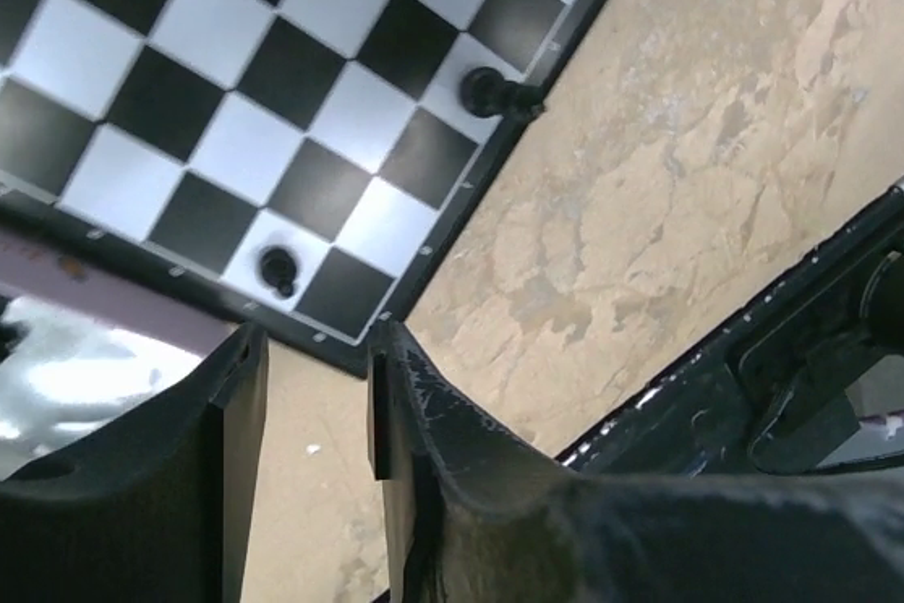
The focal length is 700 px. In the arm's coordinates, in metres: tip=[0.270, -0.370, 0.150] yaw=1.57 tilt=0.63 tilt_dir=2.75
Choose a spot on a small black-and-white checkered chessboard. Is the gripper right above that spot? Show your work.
Small black-and-white checkered chessboard: at (193, 23)
Going straight down, the gripper lands at: (254, 209)
Error right in the picture ≈ -0.019 m
Error up in the picture ≈ 0.066 m
Picture right, in the arm's axes = (cos(yaw), sin(yaw)) = (cos(1.57), sin(1.57)) = (0.001, 1.000)
Picture up, in the arm's axes = (-sin(yaw), cos(yaw)) = (-1.000, 0.001)
Move = error right · picture right + error up · picture up = -0.019 · (0.001, 1.000) + 0.066 · (-1.000, 0.001) = (-0.066, -0.019) m
Goal = tip + move = (0.270, -0.370) + (-0.066, -0.019) = (0.204, -0.389) m
Length of the move = √((-0.066)² + (-0.019)²) = 0.069 m
Lined up (within 0.02 m)? 0.069 ≥ 0.02, so no
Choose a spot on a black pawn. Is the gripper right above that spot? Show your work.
Black pawn: at (493, 96)
Going straight down, the gripper lands at: (254, 209)
Error right in the picture ≈ 0.087 m
Error up in the picture ≈ 0.041 m
Picture right, in the arm's axes = (cos(yaw), sin(yaw)) = (cos(1.57), sin(1.57)) = (0.001, 1.000)
Picture up, in the arm's axes = (-sin(yaw), cos(yaw)) = (-1.000, 0.001)
Move = error right · picture right + error up · picture up = 0.087 · (0.001, 1.000) + 0.041 · (-1.000, 0.001) = (-0.041, 0.087) m
Goal = tip + move = (0.270, -0.370) + (-0.041, 0.087) = (0.229, -0.283) m
Length of the move = √((-0.041)² + 0.087²) = 0.096 m
Lined up (within 0.02 m)? 0.096 ≥ 0.02, so no
